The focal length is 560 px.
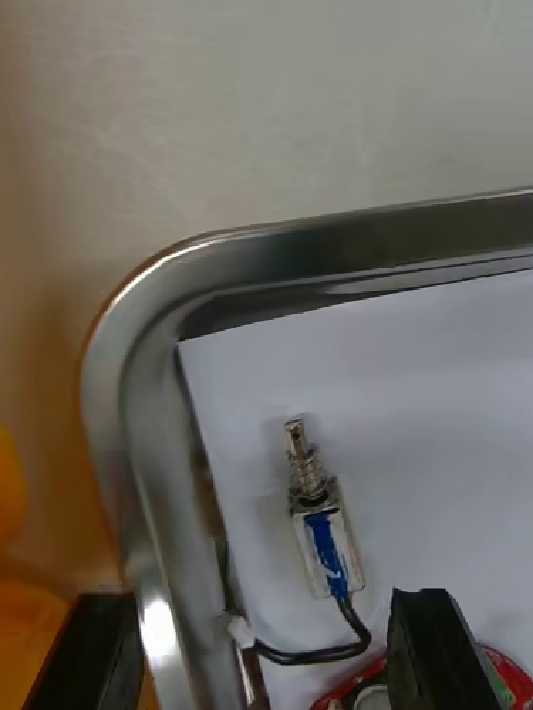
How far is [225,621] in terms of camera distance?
171 mm

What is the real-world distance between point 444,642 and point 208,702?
0.100 metres

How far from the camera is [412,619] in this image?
0.093 meters

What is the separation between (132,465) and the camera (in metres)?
0.129

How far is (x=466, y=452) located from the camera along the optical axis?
0.161 metres

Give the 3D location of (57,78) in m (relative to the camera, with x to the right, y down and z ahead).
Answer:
(-0.049, -0.065, 0.130)

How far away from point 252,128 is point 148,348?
5.9cm

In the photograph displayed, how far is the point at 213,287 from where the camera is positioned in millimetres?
117

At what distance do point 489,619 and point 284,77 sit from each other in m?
0.173

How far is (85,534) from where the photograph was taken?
0.167 meters

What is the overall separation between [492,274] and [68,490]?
0.132m

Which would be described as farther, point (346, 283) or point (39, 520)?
point (39, 520)

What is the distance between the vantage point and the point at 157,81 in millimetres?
131

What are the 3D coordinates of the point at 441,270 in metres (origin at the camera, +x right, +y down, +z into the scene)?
(0.045, -0.022, 0.144)

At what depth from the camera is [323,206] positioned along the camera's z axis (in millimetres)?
140

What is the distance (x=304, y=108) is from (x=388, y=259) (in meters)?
0.046

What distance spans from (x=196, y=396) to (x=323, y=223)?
0.062m

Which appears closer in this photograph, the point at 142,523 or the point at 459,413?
the point at 142,523

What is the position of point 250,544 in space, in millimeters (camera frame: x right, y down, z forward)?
(-5, 57, 168)

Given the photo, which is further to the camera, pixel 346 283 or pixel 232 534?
pixel 232 534

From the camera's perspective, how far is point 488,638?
0.597 ft
